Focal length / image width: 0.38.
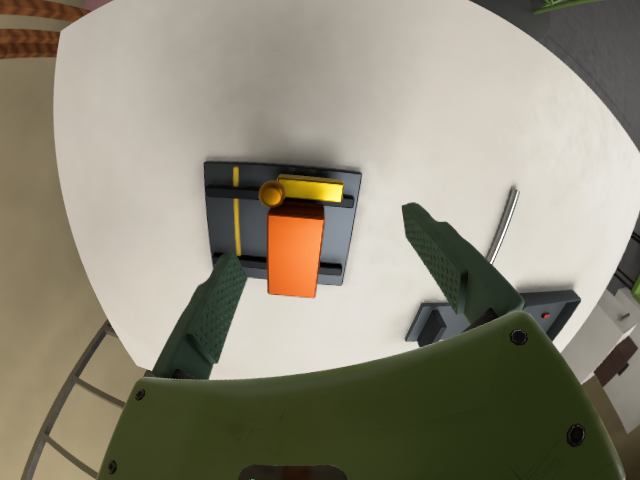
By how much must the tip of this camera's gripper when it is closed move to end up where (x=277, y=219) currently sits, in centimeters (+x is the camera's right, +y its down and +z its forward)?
(-2.8, -1.6, 1.7)

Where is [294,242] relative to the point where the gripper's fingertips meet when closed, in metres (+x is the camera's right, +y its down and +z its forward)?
(-0.018, -0.001, 0.025)

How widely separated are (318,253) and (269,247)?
0.036m

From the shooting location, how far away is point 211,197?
8.09 inches

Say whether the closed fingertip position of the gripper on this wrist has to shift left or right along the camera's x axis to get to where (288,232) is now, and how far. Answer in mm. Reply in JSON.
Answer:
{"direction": "left", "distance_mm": 21}

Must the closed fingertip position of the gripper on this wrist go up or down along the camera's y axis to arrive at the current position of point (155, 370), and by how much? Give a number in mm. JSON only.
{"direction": "down", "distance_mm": 47}

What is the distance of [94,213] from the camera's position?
215 mm

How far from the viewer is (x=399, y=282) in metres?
0.263

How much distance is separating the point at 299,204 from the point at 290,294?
0.238ft

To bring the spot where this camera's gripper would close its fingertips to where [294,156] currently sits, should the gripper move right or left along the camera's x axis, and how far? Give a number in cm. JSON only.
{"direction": "left", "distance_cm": 2.1}

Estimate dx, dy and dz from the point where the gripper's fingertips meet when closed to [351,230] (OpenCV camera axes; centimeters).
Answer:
(2.9, -1.1, 7.7)

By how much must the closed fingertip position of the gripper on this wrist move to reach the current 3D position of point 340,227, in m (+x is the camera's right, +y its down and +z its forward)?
(0.019, -0.014, 0.075)

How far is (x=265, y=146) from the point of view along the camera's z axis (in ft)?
0.635

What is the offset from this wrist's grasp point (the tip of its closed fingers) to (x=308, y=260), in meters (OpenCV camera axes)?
(-0.008, 0.012, 0.032)

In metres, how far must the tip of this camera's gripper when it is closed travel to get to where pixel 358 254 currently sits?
0.106

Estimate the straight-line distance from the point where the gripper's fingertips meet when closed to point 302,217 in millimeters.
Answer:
27

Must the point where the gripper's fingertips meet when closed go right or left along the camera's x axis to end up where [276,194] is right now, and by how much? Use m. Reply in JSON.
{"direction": "left", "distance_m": 0.028}

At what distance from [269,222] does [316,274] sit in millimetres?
54

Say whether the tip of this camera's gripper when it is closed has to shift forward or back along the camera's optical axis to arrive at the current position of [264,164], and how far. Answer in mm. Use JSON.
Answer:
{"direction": "forward", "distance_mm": 47}

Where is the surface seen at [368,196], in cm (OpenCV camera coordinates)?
(4.4, -3.9, 21.6)
